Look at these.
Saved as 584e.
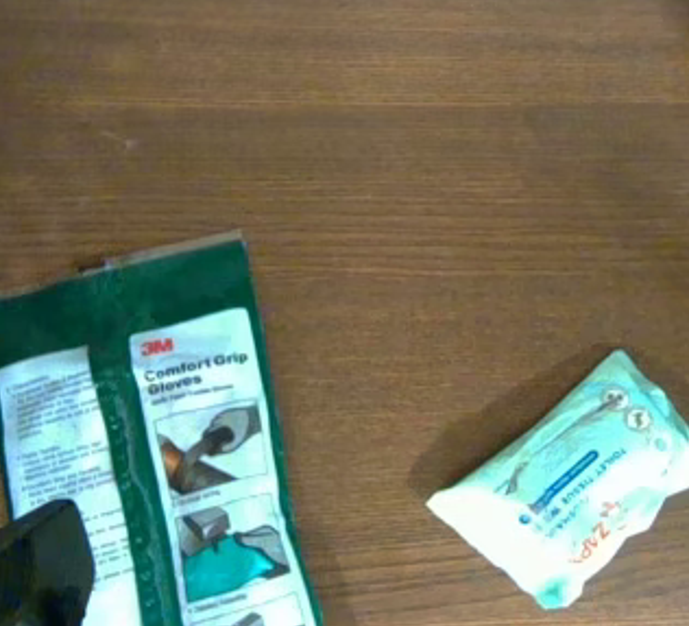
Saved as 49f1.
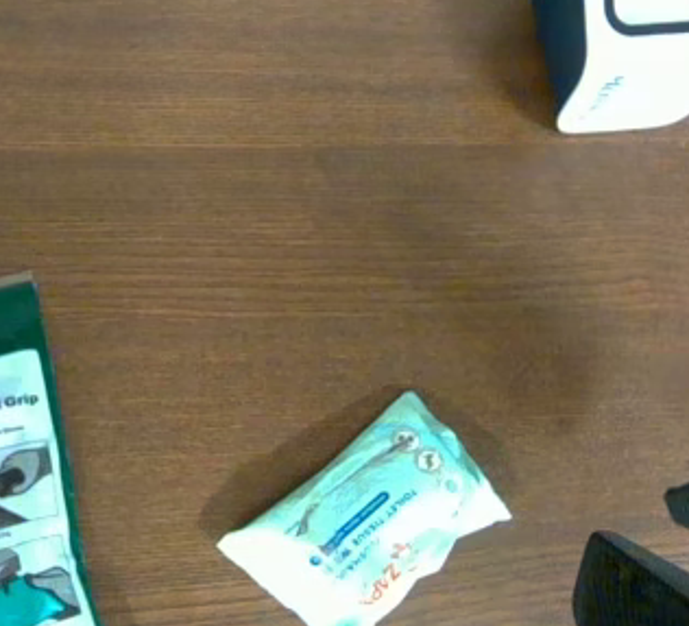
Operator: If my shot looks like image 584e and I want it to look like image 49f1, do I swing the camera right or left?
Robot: Right
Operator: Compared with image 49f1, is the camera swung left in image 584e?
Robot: Yes
